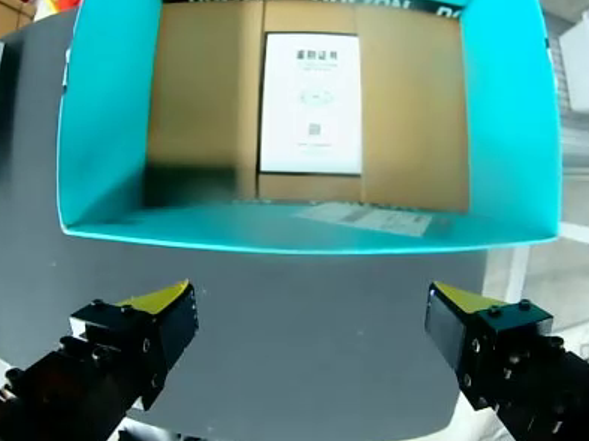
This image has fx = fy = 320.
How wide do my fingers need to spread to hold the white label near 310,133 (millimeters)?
111
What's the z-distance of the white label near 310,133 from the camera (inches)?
13.6
